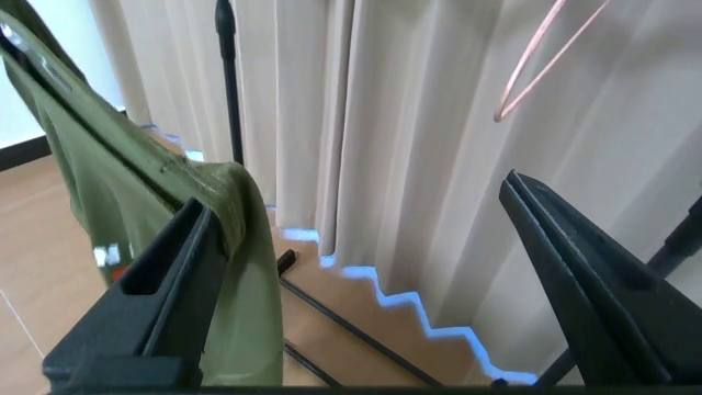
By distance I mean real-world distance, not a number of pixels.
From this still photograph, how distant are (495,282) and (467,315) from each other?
183 mm

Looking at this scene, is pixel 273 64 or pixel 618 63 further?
pixel 273 64

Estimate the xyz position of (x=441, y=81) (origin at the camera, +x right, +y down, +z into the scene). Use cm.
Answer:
(16.9, -21.8, 66.4)

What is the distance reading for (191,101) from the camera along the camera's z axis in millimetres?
1113

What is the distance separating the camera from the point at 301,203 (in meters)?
1.111

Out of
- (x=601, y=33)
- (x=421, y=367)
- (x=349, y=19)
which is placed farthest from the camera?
(x=421, y=367)

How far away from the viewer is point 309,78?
826 millimetres

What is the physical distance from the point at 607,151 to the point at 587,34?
199 millimetres

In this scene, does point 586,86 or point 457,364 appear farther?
point 457,364

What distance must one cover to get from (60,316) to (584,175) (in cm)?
133.6

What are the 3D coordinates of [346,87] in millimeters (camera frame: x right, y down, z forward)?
(-10, -262, 837)

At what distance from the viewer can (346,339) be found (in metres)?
0.989

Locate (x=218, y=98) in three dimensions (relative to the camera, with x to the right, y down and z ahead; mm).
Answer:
(-403, -309, 1090)

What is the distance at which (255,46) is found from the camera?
0.896 m

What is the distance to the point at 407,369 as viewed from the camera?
0.938 metres

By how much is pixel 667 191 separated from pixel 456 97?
14.92 inches

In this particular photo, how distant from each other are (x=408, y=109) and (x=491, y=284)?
49.3 cm

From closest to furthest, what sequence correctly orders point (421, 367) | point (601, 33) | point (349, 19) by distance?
point (601, 33)
point (349, 19)
point (421, 367)

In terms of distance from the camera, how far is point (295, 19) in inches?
28.98

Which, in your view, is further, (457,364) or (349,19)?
(457,364)

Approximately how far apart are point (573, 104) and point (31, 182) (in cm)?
179.7

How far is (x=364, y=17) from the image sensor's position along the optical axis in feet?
2.195

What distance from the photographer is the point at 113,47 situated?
1.174 m
